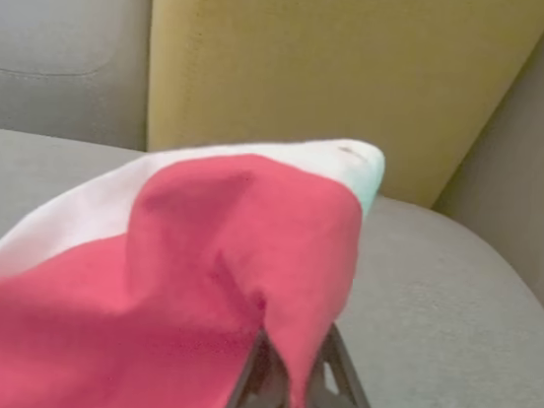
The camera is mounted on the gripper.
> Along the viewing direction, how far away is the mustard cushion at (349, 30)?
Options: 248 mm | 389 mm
389 mm
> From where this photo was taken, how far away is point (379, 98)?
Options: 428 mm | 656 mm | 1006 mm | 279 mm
428 mm
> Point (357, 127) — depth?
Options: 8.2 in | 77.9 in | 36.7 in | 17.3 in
17.3 in
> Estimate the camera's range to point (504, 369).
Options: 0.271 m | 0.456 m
0.271 m
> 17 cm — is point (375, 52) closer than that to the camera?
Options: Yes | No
No
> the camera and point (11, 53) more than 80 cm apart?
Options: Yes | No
No
